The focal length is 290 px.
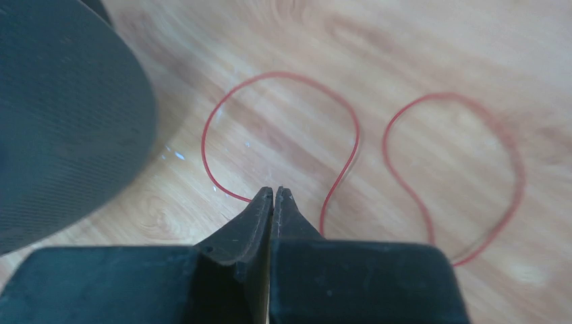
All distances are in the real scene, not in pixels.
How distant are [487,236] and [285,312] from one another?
199mm

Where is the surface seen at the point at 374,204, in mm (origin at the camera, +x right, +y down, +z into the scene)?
(61, 30, 192)

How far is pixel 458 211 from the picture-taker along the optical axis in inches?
7.20

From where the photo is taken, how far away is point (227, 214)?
0.208 meters

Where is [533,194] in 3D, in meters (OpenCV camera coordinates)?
(0.155, 0.021, 0.177)

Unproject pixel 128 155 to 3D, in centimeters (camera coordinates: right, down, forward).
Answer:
(-10.1, -0.3, 18.8)

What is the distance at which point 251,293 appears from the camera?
69mm

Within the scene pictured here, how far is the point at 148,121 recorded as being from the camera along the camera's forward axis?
7.35 inches

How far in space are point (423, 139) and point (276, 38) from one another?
0.129 meters

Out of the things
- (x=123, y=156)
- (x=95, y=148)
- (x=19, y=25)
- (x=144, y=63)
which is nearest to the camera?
(x=19, y=25)

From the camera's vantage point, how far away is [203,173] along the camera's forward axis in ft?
0.705

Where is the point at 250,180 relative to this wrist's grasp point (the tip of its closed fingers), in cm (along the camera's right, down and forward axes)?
(-1.7, -0.4, 5.9)

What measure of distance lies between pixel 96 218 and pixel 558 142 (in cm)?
32.6

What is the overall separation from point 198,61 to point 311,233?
18.8cm

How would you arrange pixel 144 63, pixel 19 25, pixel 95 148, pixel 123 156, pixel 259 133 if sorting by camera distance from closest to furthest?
1. pixel 19 25
2. pixel 95 148
3. pixel 123 156
4. pixel 259 133
5. pixel 144 63

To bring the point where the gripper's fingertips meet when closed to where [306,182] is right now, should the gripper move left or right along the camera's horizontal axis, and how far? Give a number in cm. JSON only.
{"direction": "right", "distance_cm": 2.2}

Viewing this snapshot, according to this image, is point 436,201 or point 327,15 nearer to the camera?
point 436,201

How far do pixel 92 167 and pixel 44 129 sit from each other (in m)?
0.041

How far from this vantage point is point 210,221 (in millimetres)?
210

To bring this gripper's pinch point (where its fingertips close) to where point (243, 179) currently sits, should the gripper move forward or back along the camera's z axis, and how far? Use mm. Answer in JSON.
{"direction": "forward", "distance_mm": 60}

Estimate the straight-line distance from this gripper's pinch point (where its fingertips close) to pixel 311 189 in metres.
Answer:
0.057

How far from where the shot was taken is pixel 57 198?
16.4cm

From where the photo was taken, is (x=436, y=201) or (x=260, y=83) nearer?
(x=436, y=201)

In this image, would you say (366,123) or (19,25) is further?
(366,123)

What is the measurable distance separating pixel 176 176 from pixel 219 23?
12.4 centimetres

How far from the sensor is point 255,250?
75mm

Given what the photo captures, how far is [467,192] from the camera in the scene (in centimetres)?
18.3
